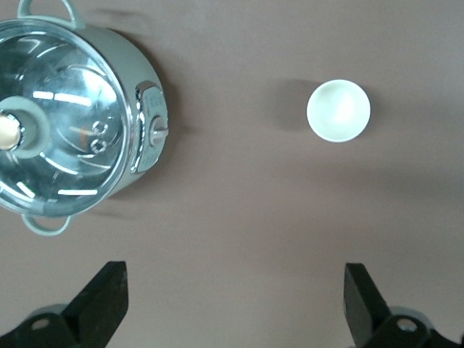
Measuring sideways from the cup, which edge of the frame, right or left, could a ruler reach in the shortest distance? -> right
Measuring the cup's sideways offset from the gripper along the camera's left-to-right axis, is it positive or negative? -> positive
